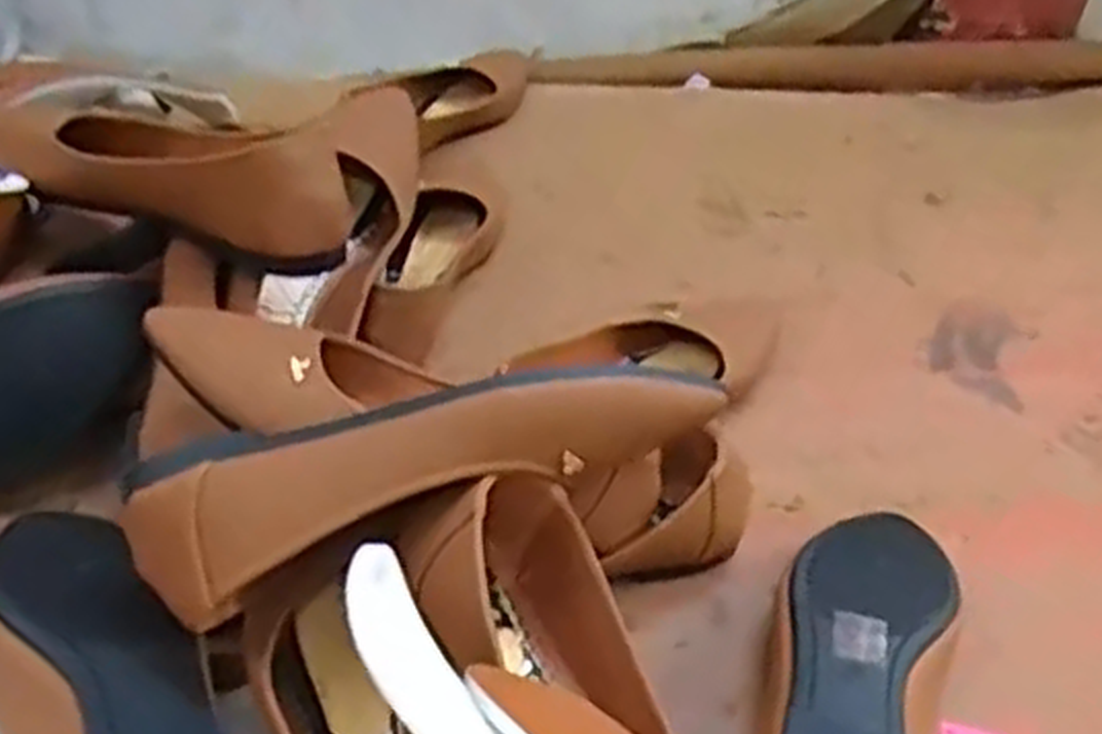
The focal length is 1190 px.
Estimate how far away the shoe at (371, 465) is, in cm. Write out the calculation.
Opposite edges: (163, 601), (716, 381)
True size across the view ≈ 24.3 cm
Size in the image = √((716 - 163)² + (601 - 381)²) = 595 px
Depth = focal length × true size / size in the image = 1190 × 24.3 / 595 = 48.6 cm
